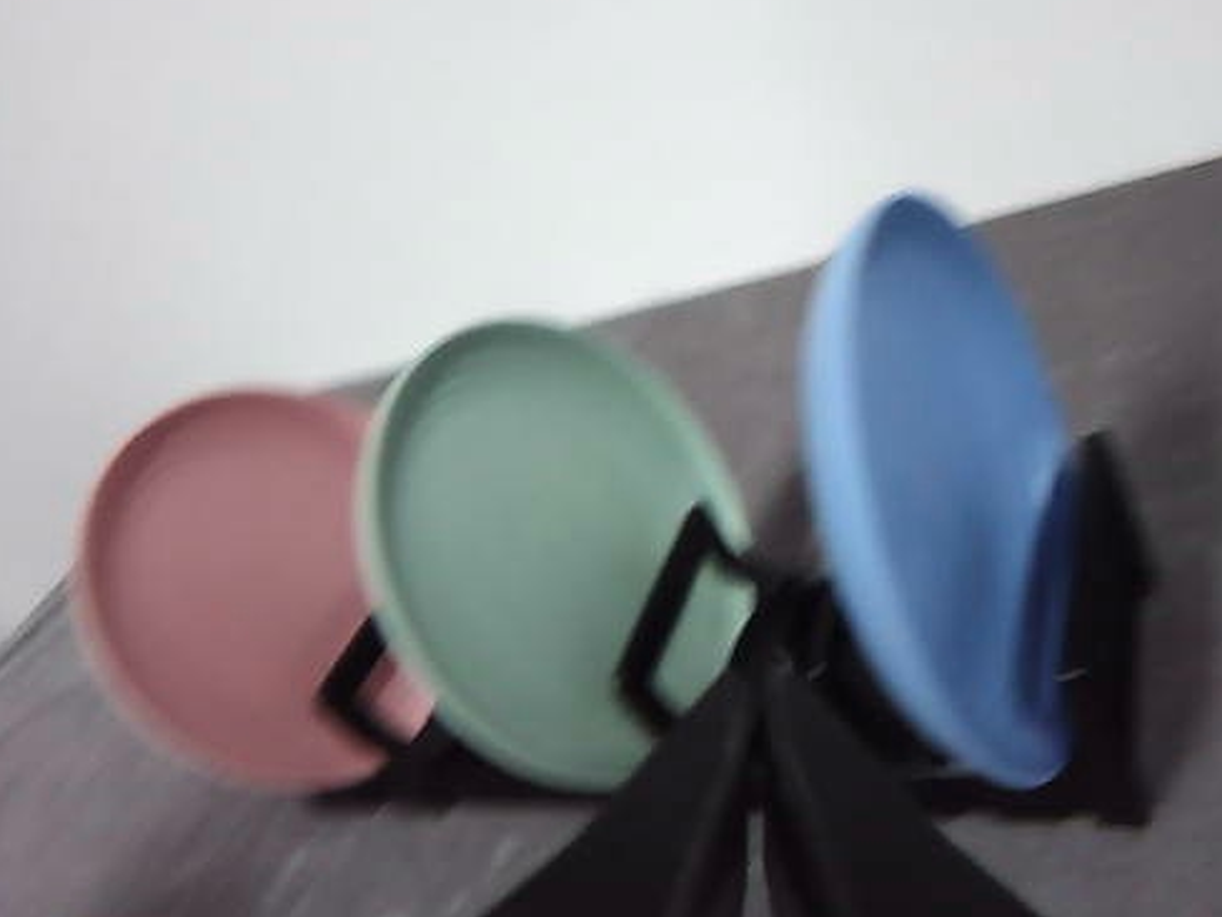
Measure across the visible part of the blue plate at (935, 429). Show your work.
True span ≈ 18.2 cm
Edge pixels: (905, 196), (977, 773)
Span in pixels = √((977 − 905)² + (773 − 196)²) = 581 px
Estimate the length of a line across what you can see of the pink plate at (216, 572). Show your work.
True span ≈ 18.3 cm
Edge pixels: (213, 395), (233, 778)
Span in pixels = √((233 − 213)² + (778 − 395)²) = 384 px
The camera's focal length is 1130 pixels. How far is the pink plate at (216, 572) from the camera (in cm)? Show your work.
Distance = focal length × true span ÷ span in pixels = 1130 × 18.3 ÷ 384 = 53.9 cm
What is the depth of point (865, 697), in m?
0.421
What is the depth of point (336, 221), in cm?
92.8
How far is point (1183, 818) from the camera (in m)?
0.375
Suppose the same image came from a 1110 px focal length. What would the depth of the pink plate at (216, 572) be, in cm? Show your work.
Distance = focal length × true span ÷ span in pixels = 1110 × 18.3 ÷ 384 = 52.9 cm
